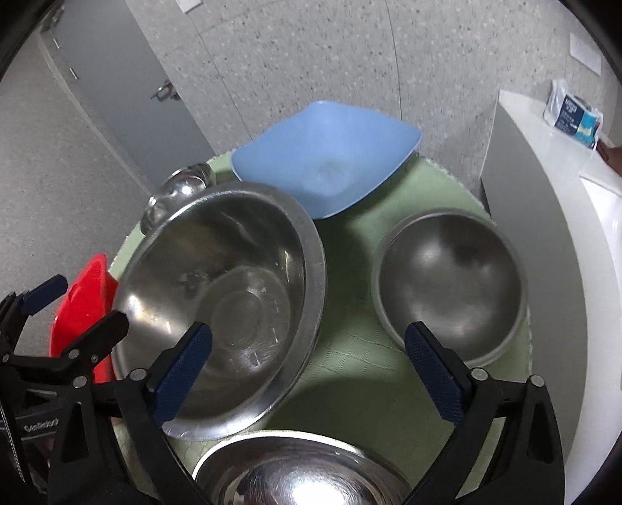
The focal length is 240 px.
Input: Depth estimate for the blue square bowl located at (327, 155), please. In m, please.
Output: 0.289 meters
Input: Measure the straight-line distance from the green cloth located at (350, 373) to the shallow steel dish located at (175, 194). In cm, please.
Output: 29.9 centimeters
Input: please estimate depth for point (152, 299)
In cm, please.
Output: 19.4 centimeters
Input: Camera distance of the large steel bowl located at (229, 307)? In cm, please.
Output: 22.4 centimeters
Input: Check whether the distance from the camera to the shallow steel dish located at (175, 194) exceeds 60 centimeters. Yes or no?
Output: no
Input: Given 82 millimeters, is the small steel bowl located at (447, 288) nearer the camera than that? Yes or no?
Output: no
